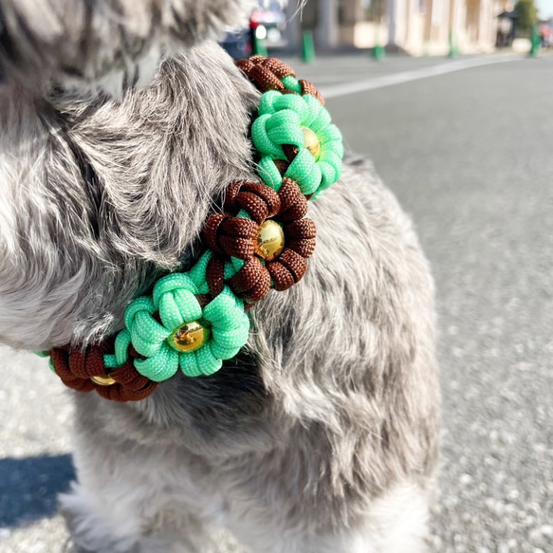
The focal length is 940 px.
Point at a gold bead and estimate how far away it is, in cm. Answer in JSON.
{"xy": [269, 240], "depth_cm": 28.7}
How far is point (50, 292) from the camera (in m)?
0.278
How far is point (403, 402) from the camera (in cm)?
36.1
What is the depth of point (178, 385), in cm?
31.9
